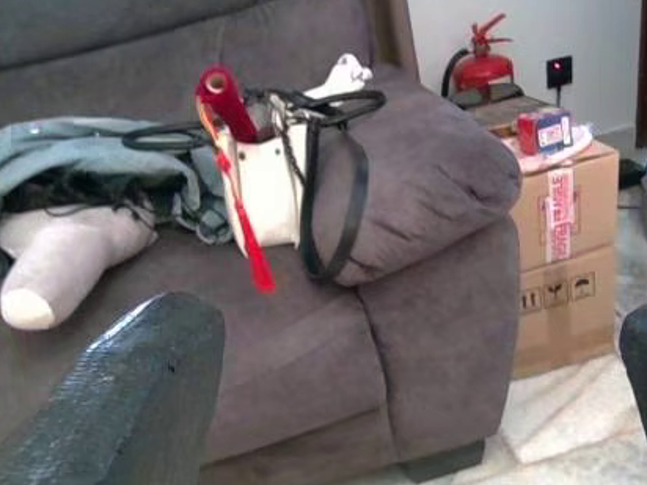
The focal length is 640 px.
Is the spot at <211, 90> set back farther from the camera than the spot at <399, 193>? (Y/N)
N.
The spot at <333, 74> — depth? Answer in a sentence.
It's roughly 1.151 m from the lens.
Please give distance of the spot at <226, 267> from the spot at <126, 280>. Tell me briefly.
0.140 m
